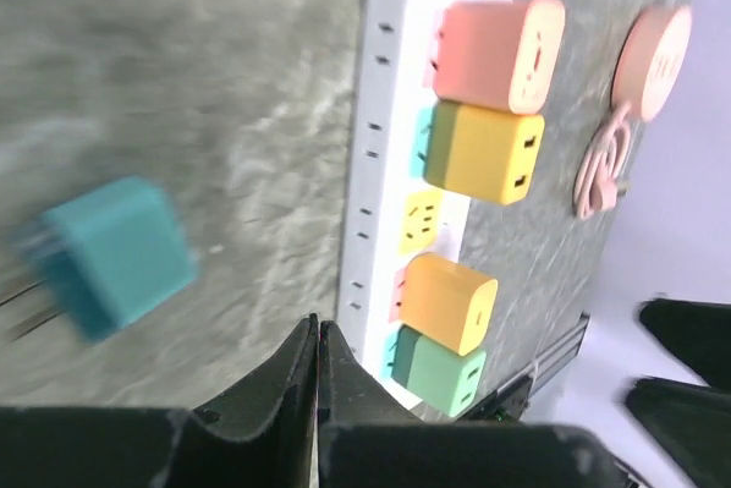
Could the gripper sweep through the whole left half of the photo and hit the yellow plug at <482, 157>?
No.

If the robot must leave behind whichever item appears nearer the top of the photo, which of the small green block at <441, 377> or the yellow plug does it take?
The small green block.

